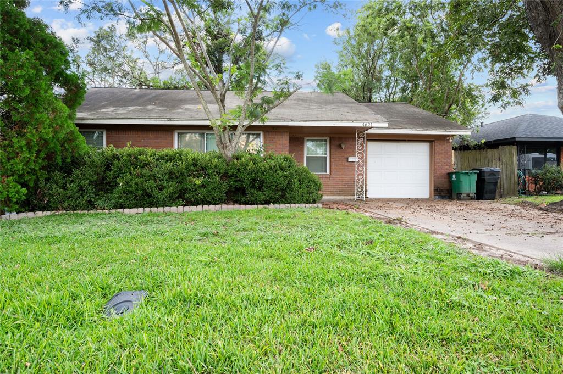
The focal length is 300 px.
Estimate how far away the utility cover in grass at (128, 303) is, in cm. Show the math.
Edge pixels: (103, 309), (148, 293)
Real size ≈ 33.4 cm
Size in pixels = √((148 - 103)² + (309 - 293)²) = 48 px
Depth = focal length · real size / size in pixels = 300 · 33.4 / 48 = 208.8 cm
